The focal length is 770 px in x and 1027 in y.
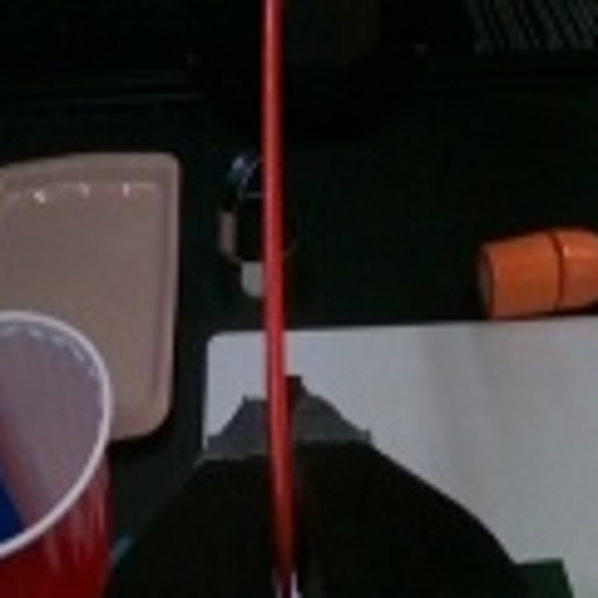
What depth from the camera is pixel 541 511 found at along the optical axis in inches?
14.19

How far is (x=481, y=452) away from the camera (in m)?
0.381

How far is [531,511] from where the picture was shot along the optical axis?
36.1 centimetres

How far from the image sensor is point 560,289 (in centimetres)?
43.9

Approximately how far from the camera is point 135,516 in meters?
0.360

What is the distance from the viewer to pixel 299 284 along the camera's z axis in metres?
0.469

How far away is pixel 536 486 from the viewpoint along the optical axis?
14.51 inches

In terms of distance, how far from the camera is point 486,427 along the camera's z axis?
1.286 ft

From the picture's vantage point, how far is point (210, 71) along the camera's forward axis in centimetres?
62.2
